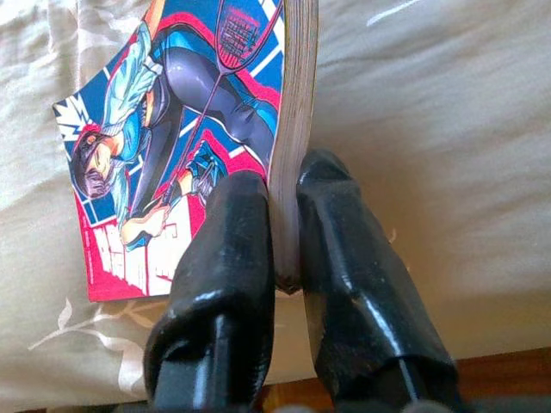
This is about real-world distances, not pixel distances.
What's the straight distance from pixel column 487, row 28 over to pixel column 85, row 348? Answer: 285 mm
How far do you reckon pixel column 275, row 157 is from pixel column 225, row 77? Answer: 56 mm
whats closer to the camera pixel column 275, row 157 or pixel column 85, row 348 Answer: pixel column 275, row 157
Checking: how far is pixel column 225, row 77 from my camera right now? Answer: 125 mm
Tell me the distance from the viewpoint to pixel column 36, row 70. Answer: 251 mm
